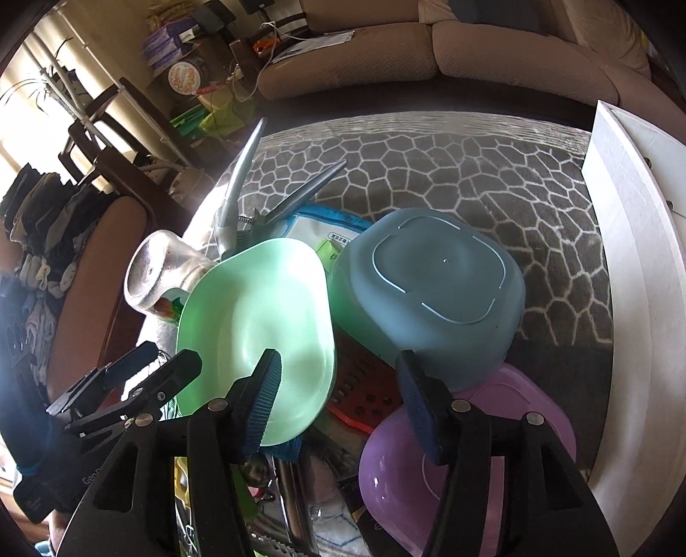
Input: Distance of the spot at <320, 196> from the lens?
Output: Approximately 27.7 cm.
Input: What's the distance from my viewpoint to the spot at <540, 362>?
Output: Approximately 14.1 cm.
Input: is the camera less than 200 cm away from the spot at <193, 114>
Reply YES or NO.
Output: YES.
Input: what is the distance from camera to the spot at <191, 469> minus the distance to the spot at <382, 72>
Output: Approximately -53.1 cm.
